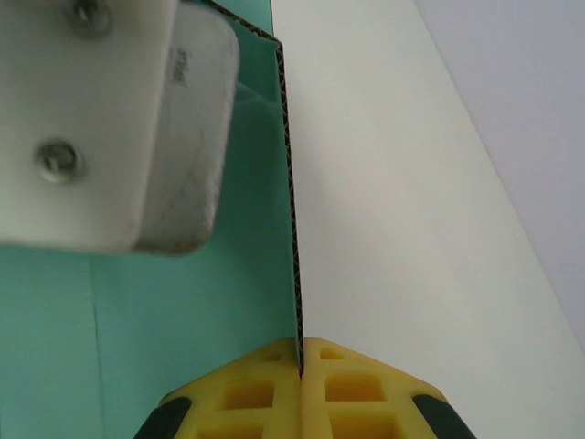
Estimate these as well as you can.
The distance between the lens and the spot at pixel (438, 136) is four hundred millimetres.
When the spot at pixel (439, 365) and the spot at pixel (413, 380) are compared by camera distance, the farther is the spot at pixel (439, 365).
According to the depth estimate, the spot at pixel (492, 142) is four hundred fifty-eight millimetres from the camera.
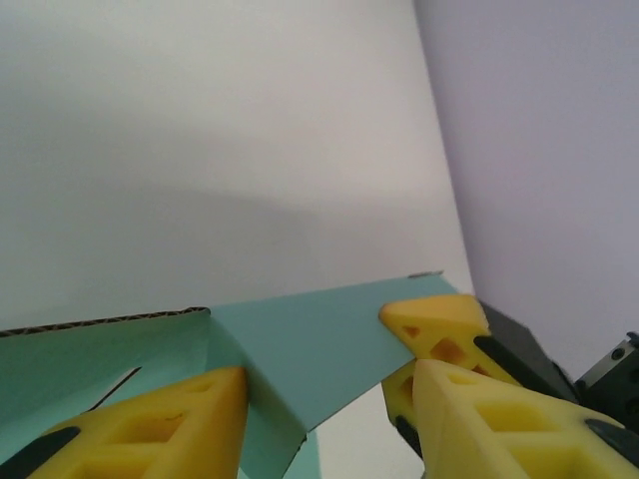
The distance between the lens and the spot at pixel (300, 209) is three hundred thirty millimetres.
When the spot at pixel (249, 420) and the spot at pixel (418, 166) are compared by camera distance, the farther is the spot at pixel (418, 166).
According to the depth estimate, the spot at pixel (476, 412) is sixty-seven millimetres from the camera.
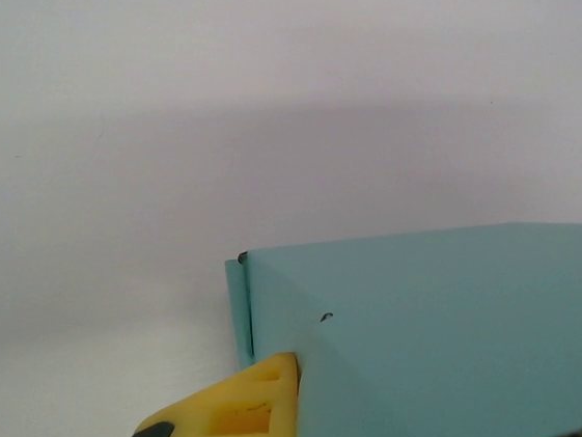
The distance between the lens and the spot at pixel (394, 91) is two hundred eighty millimetres.
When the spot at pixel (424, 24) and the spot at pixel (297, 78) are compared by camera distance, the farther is the spot at pixel (424, 24).
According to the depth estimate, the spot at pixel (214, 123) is two hundred thirty-eight millimetres from the camera.
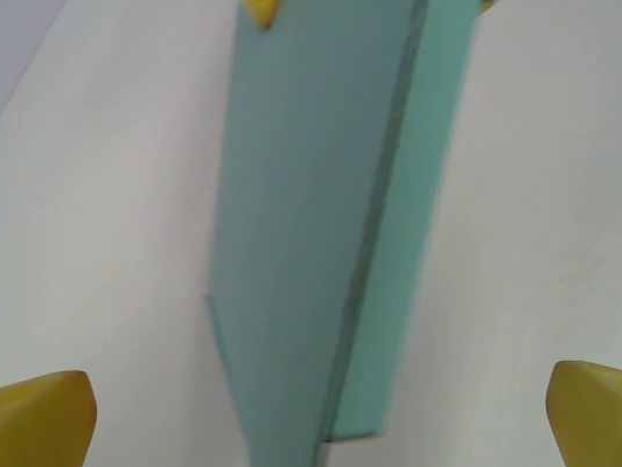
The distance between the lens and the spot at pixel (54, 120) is four hundred twenty-seven millimetres.
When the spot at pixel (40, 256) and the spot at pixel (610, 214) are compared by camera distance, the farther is the spot at pixel (40, 256).
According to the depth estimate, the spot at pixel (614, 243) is two hundred fifteen millimetres from the camera.
